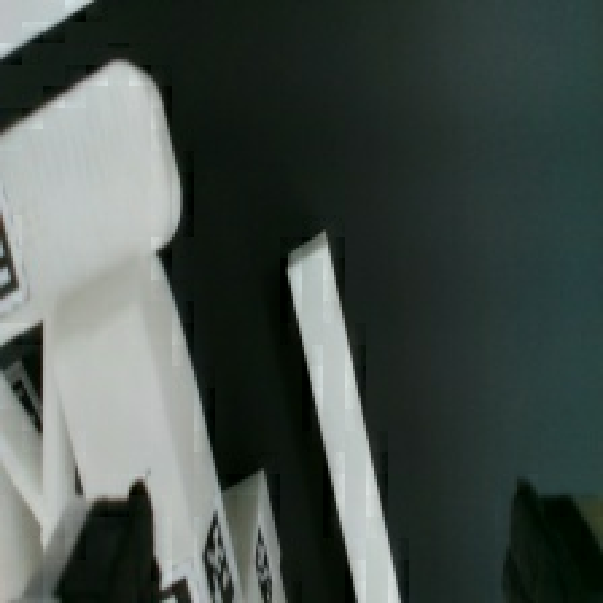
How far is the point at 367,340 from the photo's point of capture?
0.232m

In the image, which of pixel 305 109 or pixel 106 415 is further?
pixel 305 109

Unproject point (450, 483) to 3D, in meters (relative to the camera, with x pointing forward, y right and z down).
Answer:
(0.241, 0.082, 0.059)

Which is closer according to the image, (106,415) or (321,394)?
(106,415)

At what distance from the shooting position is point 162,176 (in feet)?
0.447

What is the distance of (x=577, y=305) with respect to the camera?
230 millimetres

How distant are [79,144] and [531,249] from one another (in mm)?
212

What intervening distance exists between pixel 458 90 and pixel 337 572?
0.163 meters

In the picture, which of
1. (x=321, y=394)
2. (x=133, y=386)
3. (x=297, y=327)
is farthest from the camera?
(x=297, y=327)

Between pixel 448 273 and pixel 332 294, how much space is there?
0.070 m

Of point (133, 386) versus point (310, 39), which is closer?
point (133, 386)

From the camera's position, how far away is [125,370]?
0.131 meters

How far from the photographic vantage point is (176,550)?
137 millimetres

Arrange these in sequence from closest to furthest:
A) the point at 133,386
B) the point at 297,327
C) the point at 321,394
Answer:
1. the point at 133,386
2. the point at 321,394
3. the point at 297,327

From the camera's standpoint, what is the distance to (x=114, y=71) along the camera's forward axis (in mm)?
131

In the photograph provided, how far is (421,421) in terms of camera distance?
23.7 centimetres

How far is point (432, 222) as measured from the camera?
225 mm

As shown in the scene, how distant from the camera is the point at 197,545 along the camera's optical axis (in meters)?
0.140

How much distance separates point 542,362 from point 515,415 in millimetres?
22

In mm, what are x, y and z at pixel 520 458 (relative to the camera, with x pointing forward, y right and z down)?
(239, 121, 51)

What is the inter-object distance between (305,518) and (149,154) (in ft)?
0.504

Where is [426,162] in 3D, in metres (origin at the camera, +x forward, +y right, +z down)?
(0.221, 0.063, -0.039)

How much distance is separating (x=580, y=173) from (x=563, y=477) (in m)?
0.095
